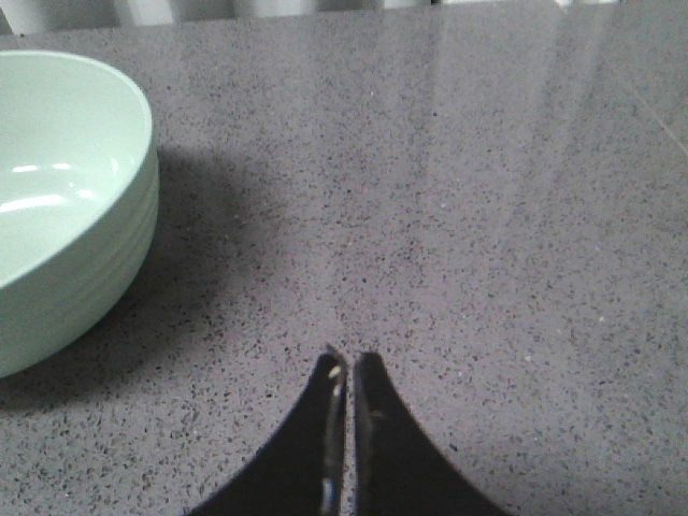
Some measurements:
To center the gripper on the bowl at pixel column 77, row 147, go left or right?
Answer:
Left for the bowl at pixel column 77, row 147.
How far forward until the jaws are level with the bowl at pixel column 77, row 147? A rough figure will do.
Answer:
Estimated 23 cm.
